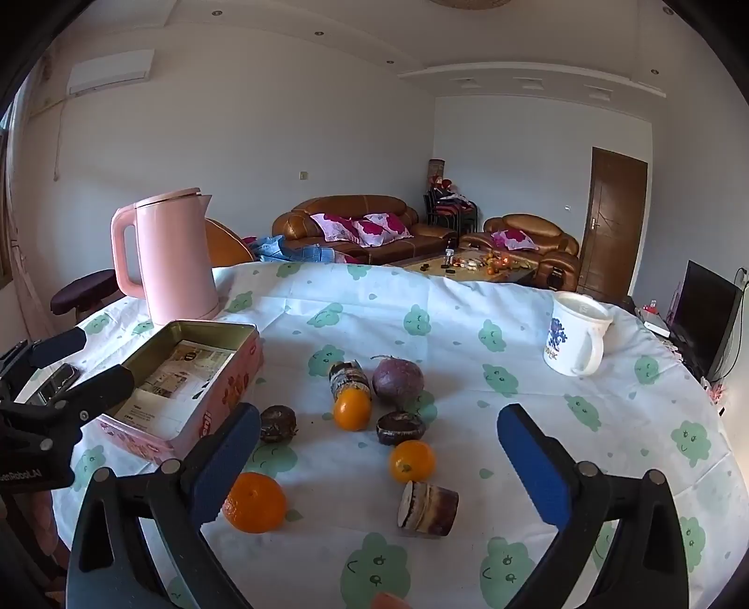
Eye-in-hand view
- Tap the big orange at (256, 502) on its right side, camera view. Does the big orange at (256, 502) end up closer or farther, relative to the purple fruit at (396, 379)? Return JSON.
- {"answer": "farther"}
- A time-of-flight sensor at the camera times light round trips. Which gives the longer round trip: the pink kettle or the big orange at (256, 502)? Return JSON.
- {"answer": "the pink kettle"}
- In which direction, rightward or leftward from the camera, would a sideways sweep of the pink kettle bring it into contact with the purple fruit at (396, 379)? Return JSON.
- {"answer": "rightward"}
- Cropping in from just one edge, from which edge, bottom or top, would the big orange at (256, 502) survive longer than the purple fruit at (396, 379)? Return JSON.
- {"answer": "top"}
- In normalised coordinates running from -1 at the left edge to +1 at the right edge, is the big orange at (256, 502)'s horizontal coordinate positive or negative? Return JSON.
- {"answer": "negative"}
